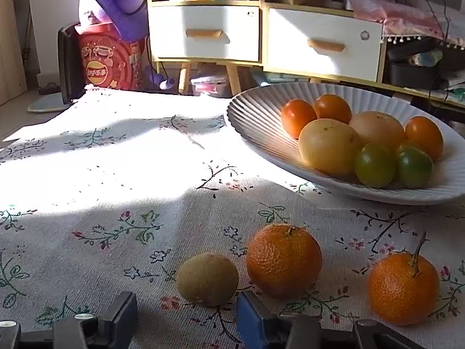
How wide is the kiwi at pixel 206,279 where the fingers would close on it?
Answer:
About 2.8 cm
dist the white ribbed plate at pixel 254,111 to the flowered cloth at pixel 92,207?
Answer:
About 15.5 cm
